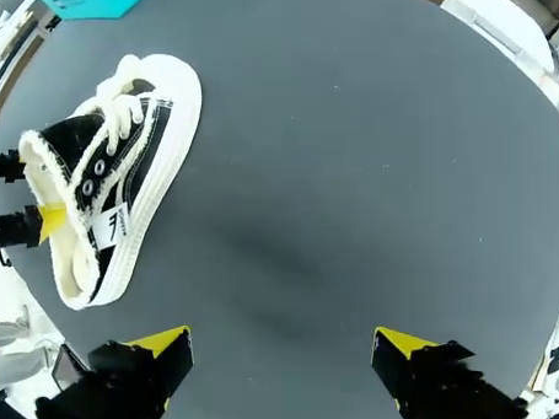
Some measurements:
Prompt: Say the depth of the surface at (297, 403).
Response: 0.186 m.

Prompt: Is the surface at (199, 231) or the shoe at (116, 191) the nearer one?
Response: The shoe at (116, 191).

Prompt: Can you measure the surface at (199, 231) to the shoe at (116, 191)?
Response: 0.082 m.

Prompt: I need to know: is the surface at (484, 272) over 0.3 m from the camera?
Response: Nope.

